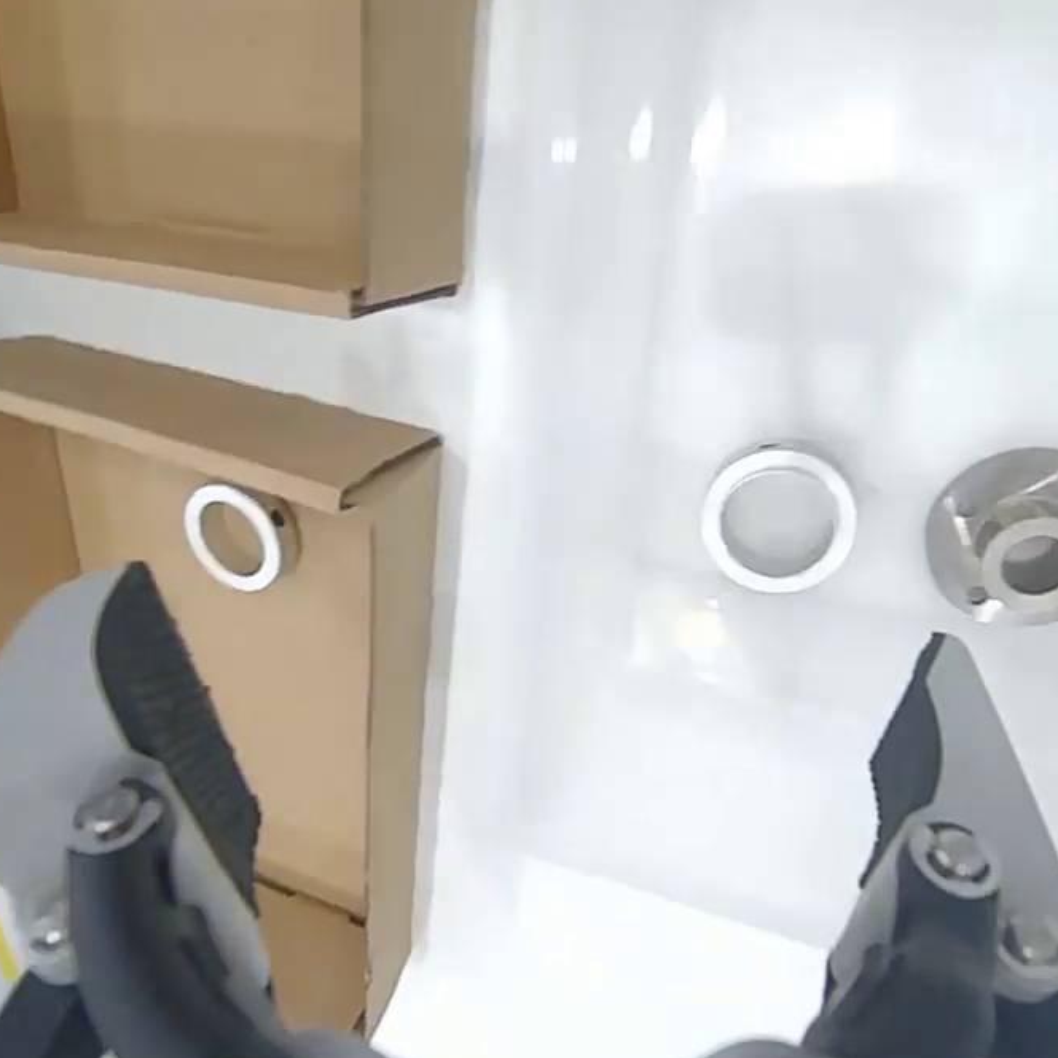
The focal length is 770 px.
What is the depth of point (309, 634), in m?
0.355
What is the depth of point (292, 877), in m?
0.448
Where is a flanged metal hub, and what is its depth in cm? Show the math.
Position in the image: (1033, 542)
Opposite edges: (1029, 448), (1029, 623)
Apparent size = 623 − 448 = 175 px
Actual size ≈ 5.2 cm
Distance from the camera = focal length × actual size ÷ apparent size = 770 × 5.2 ÷ 175 = 22.9 cm
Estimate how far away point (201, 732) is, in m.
0.103
